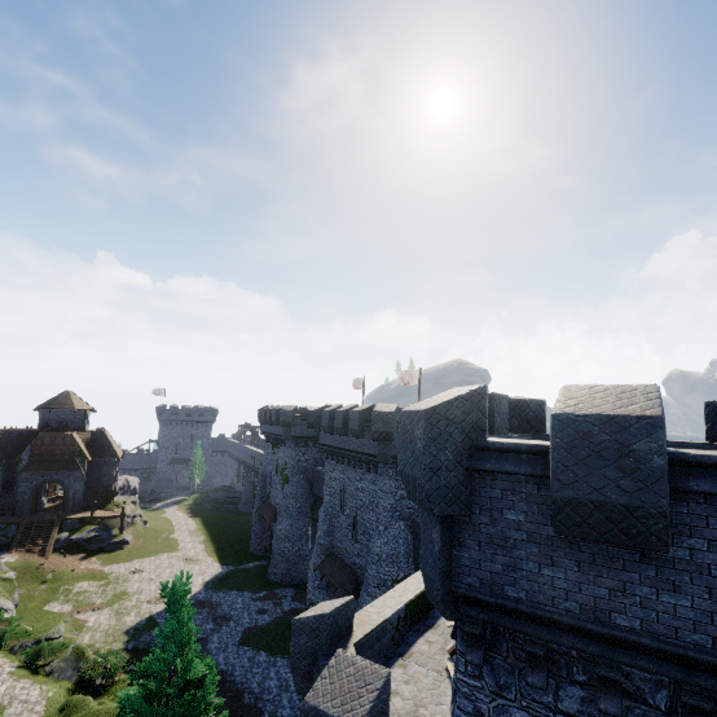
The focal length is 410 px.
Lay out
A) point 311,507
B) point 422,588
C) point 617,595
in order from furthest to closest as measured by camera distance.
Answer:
point 311,507, point 422,588, point 617,595

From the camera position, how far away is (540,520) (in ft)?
21.1

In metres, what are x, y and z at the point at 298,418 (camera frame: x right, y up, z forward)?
(-6.30, -6.57, 42.90)

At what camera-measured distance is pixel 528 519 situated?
6.54 meters

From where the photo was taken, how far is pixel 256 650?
92.2 ft

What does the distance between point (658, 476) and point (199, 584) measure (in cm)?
4278

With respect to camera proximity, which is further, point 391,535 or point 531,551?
point 391,535

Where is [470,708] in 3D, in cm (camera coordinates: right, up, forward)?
(197, -621, 703)

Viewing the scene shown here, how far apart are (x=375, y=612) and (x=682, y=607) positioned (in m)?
9.72

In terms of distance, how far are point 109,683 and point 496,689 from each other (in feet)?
78.4

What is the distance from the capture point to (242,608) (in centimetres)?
3405

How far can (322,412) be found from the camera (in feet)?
105

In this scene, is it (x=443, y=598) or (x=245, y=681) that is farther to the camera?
(x=245, y=681)

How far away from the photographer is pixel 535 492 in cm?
654

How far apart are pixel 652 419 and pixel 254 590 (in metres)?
40.9

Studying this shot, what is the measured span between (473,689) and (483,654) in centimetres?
76

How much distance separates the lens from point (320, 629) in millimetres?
10718

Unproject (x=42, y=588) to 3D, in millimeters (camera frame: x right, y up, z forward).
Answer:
(-27686, -20309, 35023)

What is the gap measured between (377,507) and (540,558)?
2010cm

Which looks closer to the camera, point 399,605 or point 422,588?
point 399,605

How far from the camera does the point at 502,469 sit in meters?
6.77

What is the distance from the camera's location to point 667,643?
5.37 m

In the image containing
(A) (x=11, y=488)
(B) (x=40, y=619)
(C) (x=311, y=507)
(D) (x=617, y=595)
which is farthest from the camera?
(A) (x=11, y=488)
